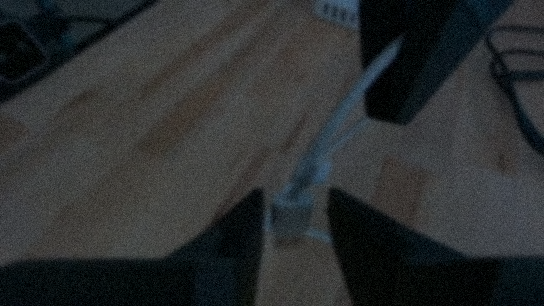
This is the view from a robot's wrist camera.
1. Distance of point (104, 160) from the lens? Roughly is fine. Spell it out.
Two hundred six millimetres.
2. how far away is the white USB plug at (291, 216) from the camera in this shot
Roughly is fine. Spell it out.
Ninety-eight millimetres.
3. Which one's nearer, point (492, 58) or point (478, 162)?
Point (478, 162).
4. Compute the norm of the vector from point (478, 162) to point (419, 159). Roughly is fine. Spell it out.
Forty-two millimetres.
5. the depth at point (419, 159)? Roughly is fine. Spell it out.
Two hundred three millimetres.
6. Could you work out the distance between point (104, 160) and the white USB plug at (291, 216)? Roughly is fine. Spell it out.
One hundred seventy-two millimetres.
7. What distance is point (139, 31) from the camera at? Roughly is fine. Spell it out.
Three hundred ten millimetres.
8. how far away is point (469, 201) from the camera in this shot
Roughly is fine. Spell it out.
One hundred eighty-two millimetres.
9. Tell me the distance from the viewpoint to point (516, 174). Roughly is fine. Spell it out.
One hundred ninety-four millimetres.
